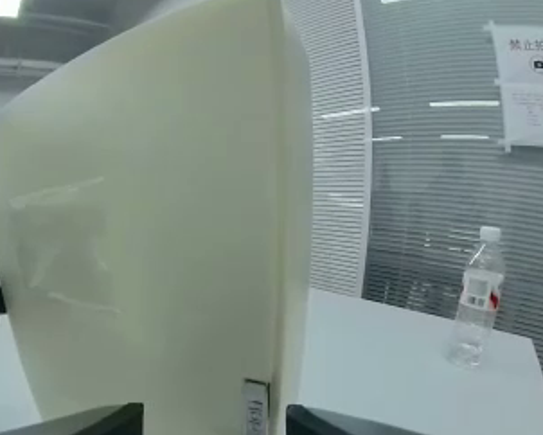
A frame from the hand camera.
Prompt: Estimate how far the point at column 315, row 42 lies from the point at column 202, row 123 in the physical scene. [cm]
Response: Around 152.6 centimetres.

Prompt: So how far away from us is the point at column 443, row 320 in this picture? [cm]
Response: Around 58.7 centimetres.

Prompt: depth of the point at column 202, row 123
[cm]
Response: Around 9.8 centimetres.

Prompt: Which is more close to camera, the point at column 132, row 322 or the point at column 315, row 42?
Response: The point at column 132, row 322.

Prompt: How far is the point at column 358, row 363 from where the picture was taken? [cm]
Response: Around 40.3 centimetres.

Prompt: How far away does the point at column 331, row 36 sit from the point where this was shot? [cm]
Response: Around 128.4 centimetres.

